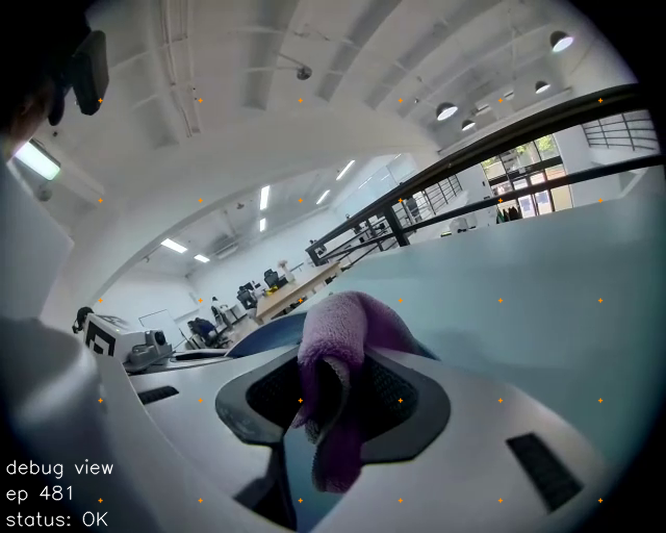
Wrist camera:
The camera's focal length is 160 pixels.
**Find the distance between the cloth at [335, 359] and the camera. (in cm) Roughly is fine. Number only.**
8

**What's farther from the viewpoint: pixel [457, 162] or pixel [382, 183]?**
pixel [382, 183]

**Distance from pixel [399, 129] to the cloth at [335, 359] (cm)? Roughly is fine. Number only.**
556

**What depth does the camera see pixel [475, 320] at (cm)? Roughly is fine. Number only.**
17

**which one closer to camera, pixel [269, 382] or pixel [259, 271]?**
pixel [269, 382]

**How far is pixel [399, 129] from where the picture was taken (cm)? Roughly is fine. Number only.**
344

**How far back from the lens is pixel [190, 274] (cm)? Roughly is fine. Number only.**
456

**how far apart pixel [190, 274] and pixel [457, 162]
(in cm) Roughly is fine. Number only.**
713

